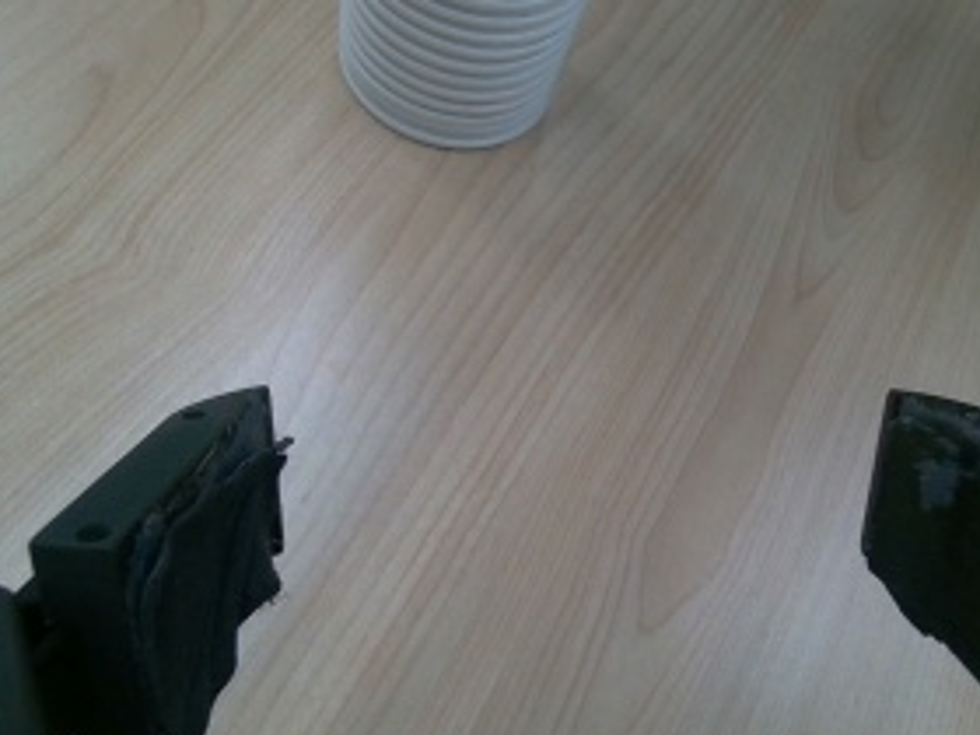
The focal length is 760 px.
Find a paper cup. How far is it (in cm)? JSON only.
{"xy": [453, 61], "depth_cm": 21.6}
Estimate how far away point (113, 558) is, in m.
0.06
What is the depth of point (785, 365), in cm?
24.5
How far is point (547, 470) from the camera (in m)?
0.21
